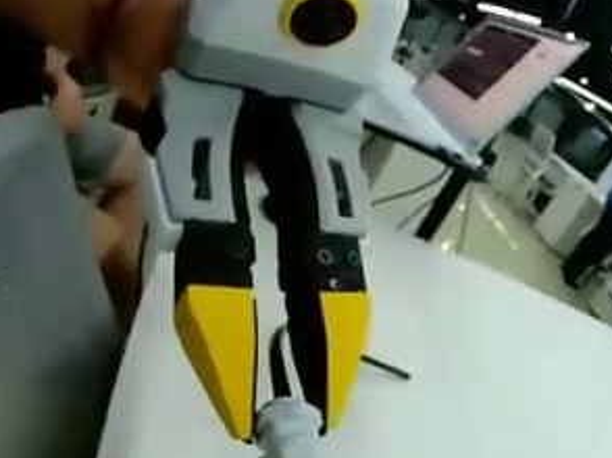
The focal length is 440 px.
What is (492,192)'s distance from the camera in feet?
14.153

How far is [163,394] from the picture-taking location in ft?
0.890

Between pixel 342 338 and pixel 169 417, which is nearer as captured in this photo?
pixel 342 338

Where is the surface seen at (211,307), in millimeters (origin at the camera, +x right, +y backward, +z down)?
(-29, -132, 24)

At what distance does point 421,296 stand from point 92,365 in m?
0.383

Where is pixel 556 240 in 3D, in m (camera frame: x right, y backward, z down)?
(2.300, -3.596, 0.021)

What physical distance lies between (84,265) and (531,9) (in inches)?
234.91

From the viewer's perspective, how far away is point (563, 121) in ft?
16.585

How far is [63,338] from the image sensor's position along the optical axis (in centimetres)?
24.1

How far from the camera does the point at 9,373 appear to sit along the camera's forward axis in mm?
188

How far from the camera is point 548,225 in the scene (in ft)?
12.257

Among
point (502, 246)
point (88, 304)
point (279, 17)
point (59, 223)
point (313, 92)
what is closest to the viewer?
point (279, 17)

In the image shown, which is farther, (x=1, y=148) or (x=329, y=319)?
(x=1, y=148)

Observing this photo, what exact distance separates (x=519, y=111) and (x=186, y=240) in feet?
1.769

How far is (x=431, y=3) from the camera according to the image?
5.191m

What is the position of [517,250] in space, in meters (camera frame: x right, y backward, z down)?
(1.697, -3.265, 0.122)

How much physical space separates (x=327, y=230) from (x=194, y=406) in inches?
7.09

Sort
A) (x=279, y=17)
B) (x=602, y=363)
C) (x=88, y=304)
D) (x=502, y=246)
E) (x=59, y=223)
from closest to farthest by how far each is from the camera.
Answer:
(x=279, y=17)
(x=59, y=223)
(x=88, y=304)
(x=602, y=363)
(x=502, y=246)

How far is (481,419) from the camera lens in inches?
15.15

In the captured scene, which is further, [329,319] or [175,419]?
[175,419]

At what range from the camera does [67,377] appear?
0.241 m

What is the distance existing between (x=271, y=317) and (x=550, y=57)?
1.695ft

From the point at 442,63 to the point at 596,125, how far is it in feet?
18.213
